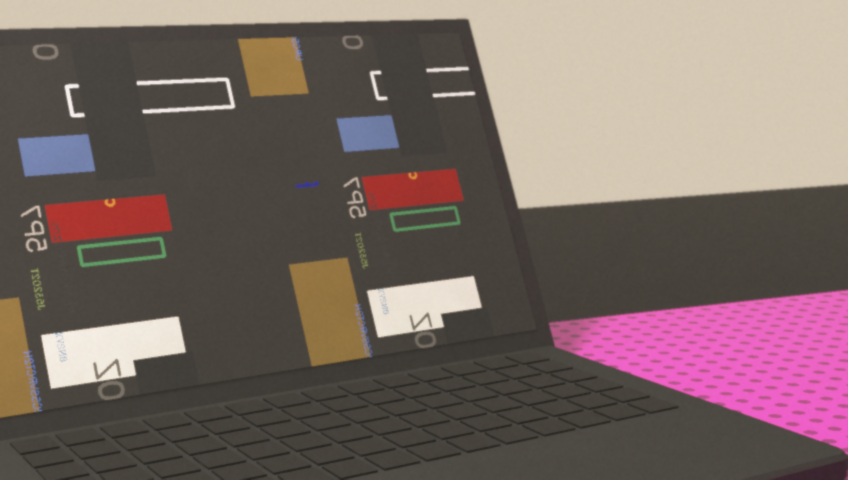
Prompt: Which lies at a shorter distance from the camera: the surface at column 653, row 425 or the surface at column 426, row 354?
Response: the surface at column 653, row 425

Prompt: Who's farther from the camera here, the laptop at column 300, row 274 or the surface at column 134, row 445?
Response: the laptop at column 300, row 274

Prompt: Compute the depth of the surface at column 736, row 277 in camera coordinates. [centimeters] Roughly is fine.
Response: 394 cm

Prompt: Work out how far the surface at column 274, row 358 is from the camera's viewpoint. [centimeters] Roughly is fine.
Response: 64 cm

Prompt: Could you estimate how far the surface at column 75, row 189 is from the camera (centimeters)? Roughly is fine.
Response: 62 cm

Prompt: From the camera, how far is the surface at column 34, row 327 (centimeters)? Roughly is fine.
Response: 59 cm

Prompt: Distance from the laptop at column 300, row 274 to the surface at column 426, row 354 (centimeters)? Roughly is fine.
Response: 8 cm

